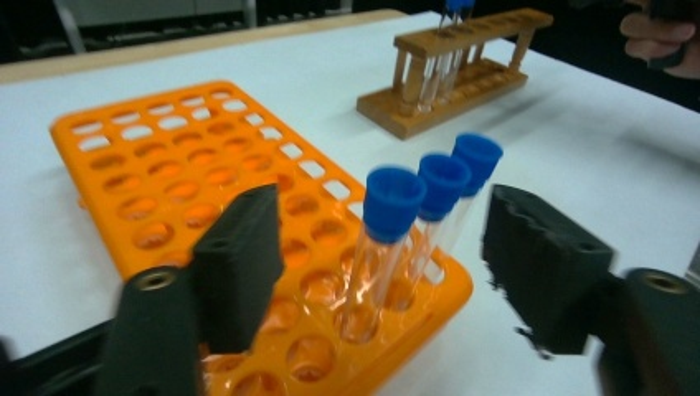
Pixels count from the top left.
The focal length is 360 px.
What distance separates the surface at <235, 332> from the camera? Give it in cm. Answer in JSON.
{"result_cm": 7.3}
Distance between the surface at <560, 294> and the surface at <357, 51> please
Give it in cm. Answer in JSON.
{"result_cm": 47.7}
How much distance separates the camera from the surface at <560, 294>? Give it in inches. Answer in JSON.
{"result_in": 2.8}
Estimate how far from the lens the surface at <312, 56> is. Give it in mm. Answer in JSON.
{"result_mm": 463}
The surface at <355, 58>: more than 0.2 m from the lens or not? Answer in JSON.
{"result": true}
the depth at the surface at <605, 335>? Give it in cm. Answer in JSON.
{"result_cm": 6.9}
